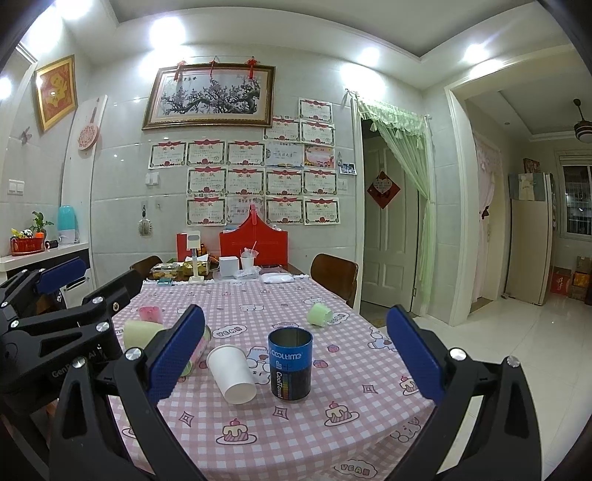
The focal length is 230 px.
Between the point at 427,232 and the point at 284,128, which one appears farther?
the point at 427,232

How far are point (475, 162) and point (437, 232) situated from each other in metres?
0.857

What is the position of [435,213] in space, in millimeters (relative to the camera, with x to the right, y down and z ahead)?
(1422, -291, 1985)

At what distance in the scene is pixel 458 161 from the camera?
64.57 inches

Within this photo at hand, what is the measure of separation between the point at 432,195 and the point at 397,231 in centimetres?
55.5

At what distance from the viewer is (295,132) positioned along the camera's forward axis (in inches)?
61.23

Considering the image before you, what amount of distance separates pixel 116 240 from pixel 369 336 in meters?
1.658

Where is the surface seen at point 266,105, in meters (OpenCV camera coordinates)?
(-0.203, -1.005, 1.460)

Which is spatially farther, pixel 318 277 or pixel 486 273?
pixel 486 273

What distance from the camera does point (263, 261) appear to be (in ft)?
4.481

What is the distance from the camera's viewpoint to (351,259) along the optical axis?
177.0 cm

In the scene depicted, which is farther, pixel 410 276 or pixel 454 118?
pixel 410 276

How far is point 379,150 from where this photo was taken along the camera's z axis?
2349 mm

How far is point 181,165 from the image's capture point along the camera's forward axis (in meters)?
1.366

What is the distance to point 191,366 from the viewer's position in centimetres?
33.4

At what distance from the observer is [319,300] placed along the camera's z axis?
2.537 feet

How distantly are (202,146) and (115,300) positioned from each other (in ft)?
5.118

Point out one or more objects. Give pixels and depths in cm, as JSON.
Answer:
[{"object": "small pink cup", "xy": [149, 314], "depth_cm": 45.6}, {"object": "white paper cup", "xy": [232, 373], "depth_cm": 29.7}, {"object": "blue tin cup", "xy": [291, 364], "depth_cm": 28.7}, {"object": "small green cup", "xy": [319, 315], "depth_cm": 56.0}]
